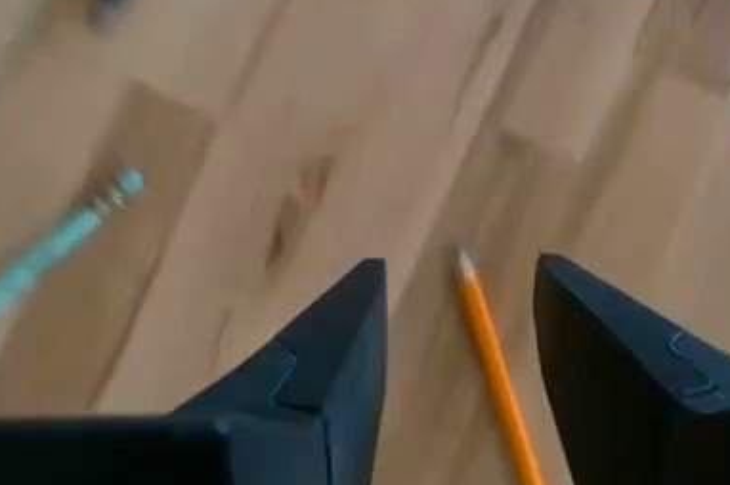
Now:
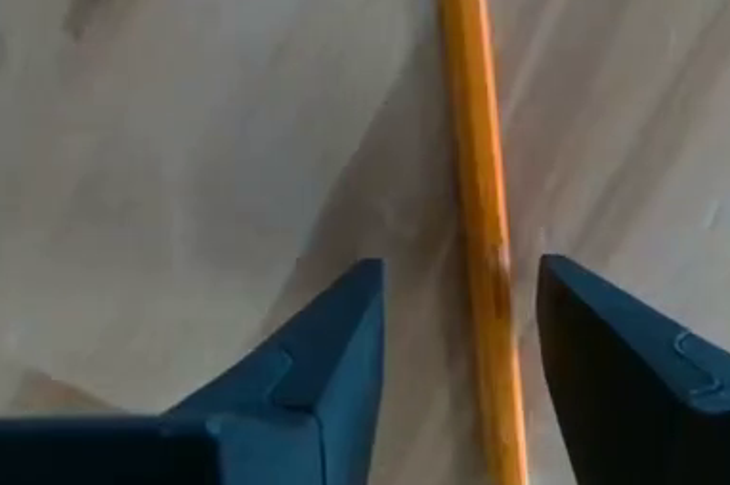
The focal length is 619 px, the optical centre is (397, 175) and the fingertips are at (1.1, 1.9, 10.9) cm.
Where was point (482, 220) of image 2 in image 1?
[483, 315]
